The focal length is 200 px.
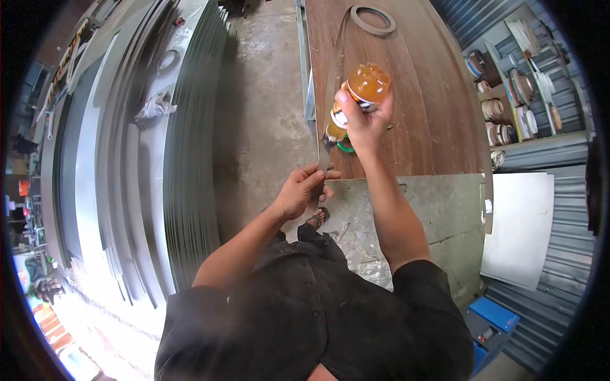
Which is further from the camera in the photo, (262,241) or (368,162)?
(262,241)

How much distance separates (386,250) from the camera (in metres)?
0.335

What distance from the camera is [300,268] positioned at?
0.366 metres

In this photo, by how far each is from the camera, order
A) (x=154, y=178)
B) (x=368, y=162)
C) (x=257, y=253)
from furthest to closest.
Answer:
1. (x=154, y=178)
2. (x=257, y=253)
3. (x=368, y=162)

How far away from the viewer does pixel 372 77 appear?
0.654 feet

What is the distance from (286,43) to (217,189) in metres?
1.454

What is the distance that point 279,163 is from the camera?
1407 mm

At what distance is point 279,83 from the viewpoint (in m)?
1.412

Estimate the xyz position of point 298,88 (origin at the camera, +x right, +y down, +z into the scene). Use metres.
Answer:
(-0.047, -0.787, 1.429)

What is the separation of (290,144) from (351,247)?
90.0 centimetres

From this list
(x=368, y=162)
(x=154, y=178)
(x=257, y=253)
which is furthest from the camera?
(x=154, y=178)

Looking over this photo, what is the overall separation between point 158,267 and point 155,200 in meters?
0.359

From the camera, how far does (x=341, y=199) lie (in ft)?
4.660

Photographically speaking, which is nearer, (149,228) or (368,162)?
(368,162)

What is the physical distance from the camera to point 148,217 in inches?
29.42

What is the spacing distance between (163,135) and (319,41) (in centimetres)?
83.2

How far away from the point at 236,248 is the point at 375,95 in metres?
0.339

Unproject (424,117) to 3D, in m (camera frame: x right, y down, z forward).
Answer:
(0.433, -0.250, 0.576)

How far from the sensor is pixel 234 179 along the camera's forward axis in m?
1.367

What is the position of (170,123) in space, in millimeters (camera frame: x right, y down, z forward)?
(-715, -338, 819)

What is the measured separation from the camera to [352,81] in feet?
0.732

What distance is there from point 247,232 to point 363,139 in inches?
10.28
